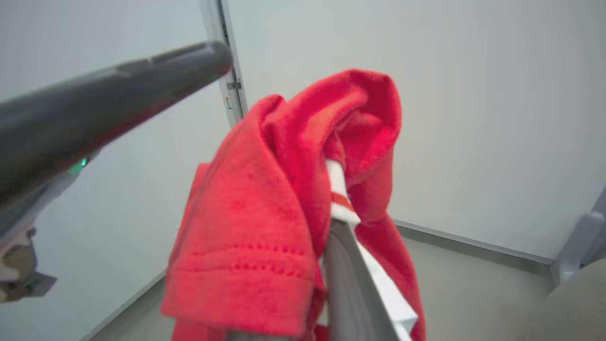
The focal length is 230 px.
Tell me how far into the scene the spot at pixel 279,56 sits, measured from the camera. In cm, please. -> 66.4 centimeters.
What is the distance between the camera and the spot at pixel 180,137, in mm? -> 599 millimeters.
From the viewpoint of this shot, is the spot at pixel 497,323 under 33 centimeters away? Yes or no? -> No.
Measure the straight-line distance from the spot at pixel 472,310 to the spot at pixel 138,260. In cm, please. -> 81.8 centimeters.
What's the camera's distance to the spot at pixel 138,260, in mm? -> 563 millimeters.
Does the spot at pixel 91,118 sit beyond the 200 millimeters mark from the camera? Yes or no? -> No.
